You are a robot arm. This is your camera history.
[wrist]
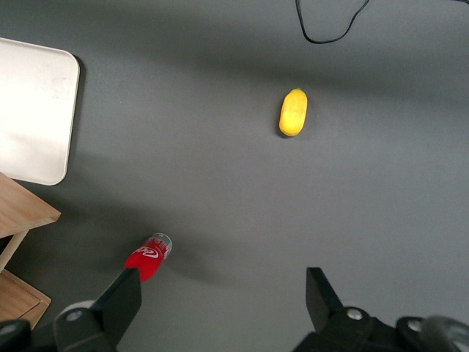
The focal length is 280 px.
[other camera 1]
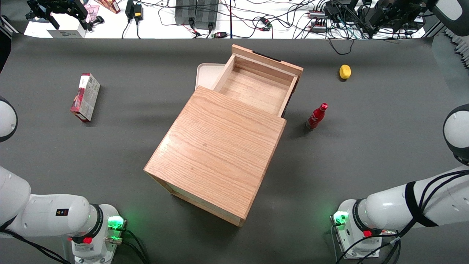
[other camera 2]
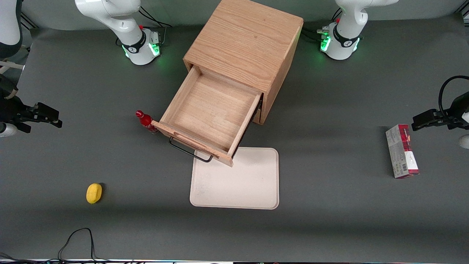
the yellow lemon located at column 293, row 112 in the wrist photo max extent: 9 centimeters
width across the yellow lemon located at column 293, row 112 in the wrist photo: 5 centimeters
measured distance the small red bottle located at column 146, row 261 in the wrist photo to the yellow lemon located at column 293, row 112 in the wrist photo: 36 centimeters
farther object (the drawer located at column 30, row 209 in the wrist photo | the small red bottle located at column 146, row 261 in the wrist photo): the small red bottle
